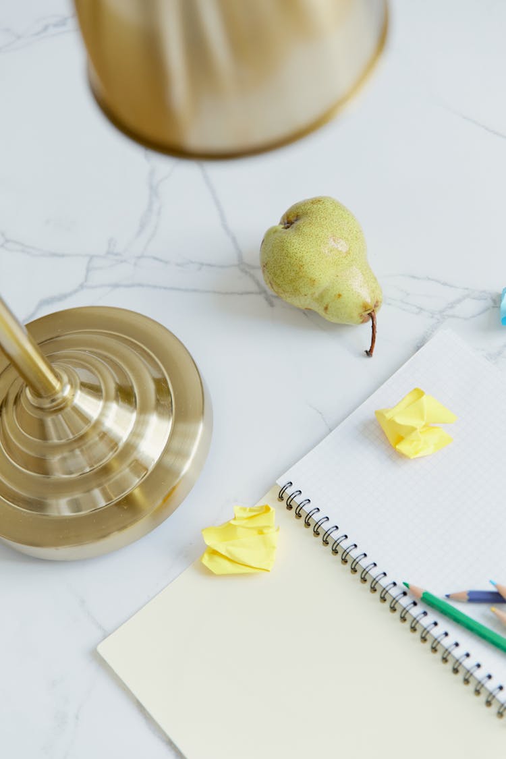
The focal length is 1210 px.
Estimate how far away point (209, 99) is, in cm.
45.4
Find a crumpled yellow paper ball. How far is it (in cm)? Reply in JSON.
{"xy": [415, 424], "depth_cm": 71.6}
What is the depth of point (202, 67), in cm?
44.6
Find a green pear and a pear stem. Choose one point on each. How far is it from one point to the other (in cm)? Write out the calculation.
Green pear: pixel (322, 262), depth ≈ 73.1 cm
Pear stem: pixel (372, 334), depth ≈ 75.2 cm
Offset across the image ≈ 5.3 cm
Depth offset = 75.2 - 73.1 = 2.1 cm
Straight-line distance = sqrt(offset across the image^2 + depth offset^2) = sqrt(5.3^2 + 2.1^2) = 5.7 cm
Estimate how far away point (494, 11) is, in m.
0.876
